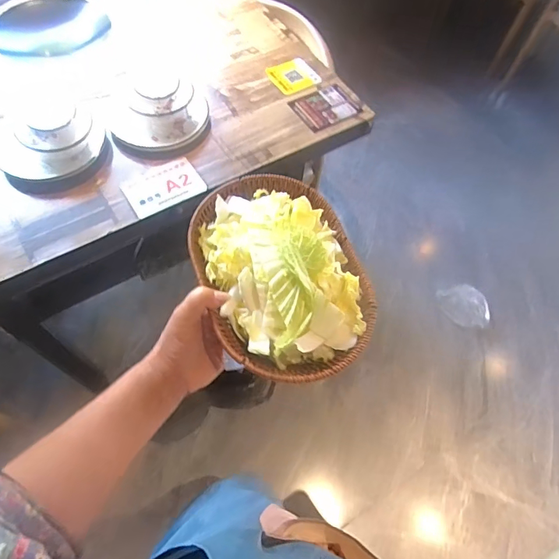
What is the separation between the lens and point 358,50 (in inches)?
83.93

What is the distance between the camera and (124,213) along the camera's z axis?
0.66m

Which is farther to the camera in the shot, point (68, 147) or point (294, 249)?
point (68, 147)

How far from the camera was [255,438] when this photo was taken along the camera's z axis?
1233 mm

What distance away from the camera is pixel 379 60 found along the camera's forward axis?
2.14m

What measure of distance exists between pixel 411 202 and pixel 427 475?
3.352 feet

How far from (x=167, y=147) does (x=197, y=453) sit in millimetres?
875

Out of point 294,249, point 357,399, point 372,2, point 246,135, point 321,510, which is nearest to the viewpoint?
point 294,249

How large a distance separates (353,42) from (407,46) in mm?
267

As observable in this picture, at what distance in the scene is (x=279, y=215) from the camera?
0.46 m

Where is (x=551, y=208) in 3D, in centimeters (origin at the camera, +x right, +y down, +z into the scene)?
(105.4, -27.7, 163.7)

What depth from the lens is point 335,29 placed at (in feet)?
6.83

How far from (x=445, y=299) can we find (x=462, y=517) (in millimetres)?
674

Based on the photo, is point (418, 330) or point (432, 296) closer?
point (418, 330)

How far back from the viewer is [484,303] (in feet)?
4.60

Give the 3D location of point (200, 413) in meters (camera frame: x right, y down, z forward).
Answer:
(-0.236, 0.396, 1.250)

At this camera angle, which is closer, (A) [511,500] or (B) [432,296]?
(A) [511,500]

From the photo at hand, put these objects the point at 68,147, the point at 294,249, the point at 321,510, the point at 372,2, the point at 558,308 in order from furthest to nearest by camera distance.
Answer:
the point at 372,2 > the point at 558,308 > the point at 321,510 > the point at 68,147 > the point at 294,249

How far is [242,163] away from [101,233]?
25.8cm

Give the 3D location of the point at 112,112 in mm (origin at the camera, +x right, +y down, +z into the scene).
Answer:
(-277, -276, 697)

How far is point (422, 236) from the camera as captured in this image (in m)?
1.65

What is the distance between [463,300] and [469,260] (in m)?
0.20

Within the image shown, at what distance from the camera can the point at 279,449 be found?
1.23 meters
